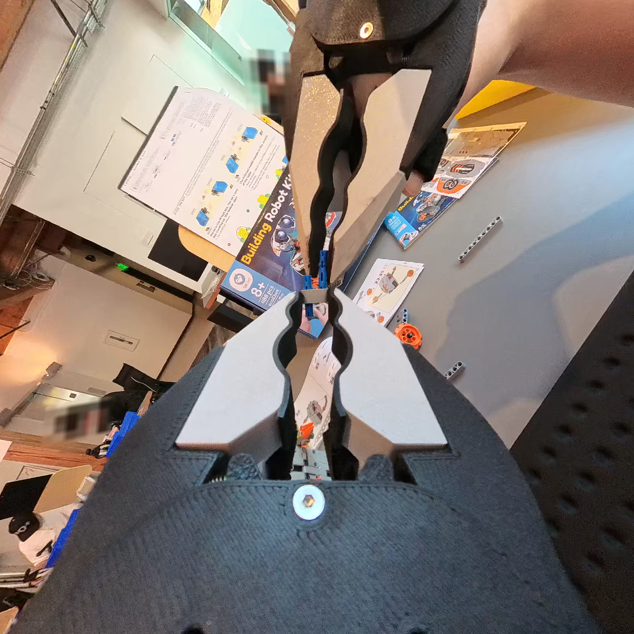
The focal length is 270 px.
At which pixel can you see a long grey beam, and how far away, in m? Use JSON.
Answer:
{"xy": [480, 238], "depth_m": 0.366}

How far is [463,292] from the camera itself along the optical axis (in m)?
0.359

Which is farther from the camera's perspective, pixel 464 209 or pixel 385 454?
pixel 464 209

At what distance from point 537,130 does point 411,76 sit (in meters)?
0.406

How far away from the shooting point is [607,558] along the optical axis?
171mm

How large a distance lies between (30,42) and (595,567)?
551.0 centimetres

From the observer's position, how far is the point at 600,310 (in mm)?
241

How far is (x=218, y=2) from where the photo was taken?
3225 mm

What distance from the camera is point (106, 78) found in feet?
11.005

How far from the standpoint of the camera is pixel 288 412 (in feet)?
0.249

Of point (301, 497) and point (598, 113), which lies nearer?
point (301, 497)

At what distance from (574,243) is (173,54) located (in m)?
5.224

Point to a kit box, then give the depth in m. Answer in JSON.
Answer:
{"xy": [270, 240], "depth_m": 0.531}

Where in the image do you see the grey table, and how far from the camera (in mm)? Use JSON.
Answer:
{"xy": [514, 308], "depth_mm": 299}

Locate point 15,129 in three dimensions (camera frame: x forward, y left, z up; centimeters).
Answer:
(318.8, 361.5, 224.6)

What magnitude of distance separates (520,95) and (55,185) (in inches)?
196.79

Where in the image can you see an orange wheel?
(408, 336)

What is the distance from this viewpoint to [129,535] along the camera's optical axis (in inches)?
1.82

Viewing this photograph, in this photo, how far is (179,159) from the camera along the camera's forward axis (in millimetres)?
578

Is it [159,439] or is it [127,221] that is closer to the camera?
[159,439]

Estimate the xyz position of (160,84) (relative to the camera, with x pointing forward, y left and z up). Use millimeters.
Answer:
(3583, 2106, 3138)
